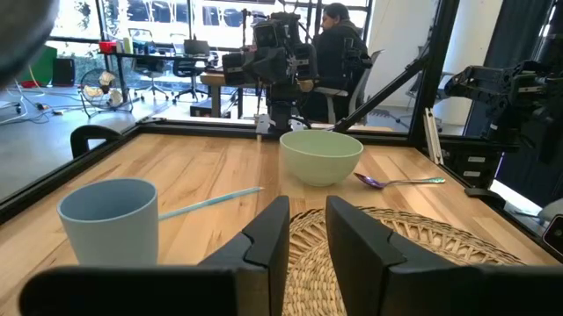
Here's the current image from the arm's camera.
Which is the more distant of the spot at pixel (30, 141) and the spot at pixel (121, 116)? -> The spot at pixel (121, 116)
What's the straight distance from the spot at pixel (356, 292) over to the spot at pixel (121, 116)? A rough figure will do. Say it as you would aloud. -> Fourteen feet
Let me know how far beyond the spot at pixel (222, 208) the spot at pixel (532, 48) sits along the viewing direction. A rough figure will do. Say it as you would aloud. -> Six feet
